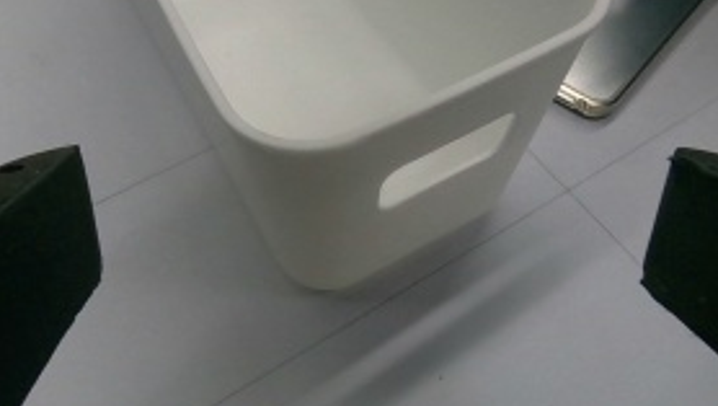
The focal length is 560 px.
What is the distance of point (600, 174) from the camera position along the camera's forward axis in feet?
0.72

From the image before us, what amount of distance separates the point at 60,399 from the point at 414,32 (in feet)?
0.61

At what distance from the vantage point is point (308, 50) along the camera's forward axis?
0.25 m

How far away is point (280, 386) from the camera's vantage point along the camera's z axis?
0.18m

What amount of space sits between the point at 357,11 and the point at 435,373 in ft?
0.54

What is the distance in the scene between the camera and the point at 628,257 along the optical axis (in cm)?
20.2

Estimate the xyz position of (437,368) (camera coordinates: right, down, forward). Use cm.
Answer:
(2.5, 5.4, 18.3)

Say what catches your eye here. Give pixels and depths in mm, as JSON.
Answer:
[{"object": "white bin", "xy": [306, 200], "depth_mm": 129}]

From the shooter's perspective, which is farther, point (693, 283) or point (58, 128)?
point (58, 128)

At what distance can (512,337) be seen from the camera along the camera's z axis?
0.19 meters

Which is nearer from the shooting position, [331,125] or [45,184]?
[45,184]

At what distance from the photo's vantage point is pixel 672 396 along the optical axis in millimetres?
178

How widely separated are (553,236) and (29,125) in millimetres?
220

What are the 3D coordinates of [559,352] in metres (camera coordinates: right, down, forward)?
(0.065, 0.049, 0.185)

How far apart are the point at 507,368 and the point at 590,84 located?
13.1 cm

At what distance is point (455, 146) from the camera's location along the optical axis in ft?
0.74

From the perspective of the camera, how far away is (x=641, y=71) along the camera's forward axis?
24.6 cm

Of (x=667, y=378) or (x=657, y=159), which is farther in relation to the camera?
(x=657, y=159)
